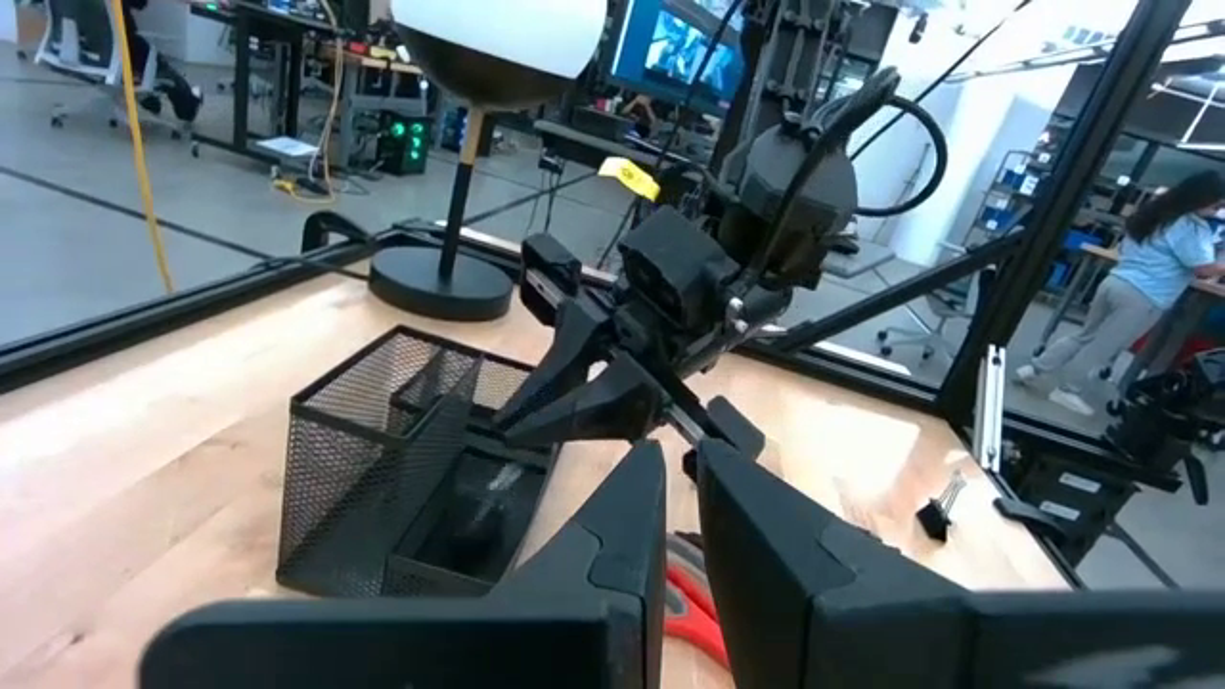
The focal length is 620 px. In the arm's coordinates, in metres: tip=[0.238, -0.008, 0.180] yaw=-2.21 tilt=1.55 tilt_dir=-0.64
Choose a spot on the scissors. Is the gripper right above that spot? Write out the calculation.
Scissors: pixel (691, 619)
Going straight down, the gripper lands: below the picture
Offset right in the picture ≈ 0.081 m
Offset up in the picture ≈ 0.157 m
Picture right, in the arm's axes = (cos(yaw), sin(yaw)) = (cos(-2.21), sin(-2.21)) = (-0.597, -0.803)
Picture up, in the arm's axes = (-sin(yaw), cos(yaw)) = (0.803, -0.597)
Move = offset right × picture right + offset up × picture up = 0.081 × (-0.597, -0.803) + 0.157 × (0.803, -0.597) = (0.078, -0.159) m
New position = tip + move = (0.238, -0.008) + (0.078, -0.159) = (0.316, -0.167) m
Distance to move = √(0.078² + (-0.159)²) = 0.177 m
Lined up (within 0.02 m)? 0.177 ≥ 0.02, so no
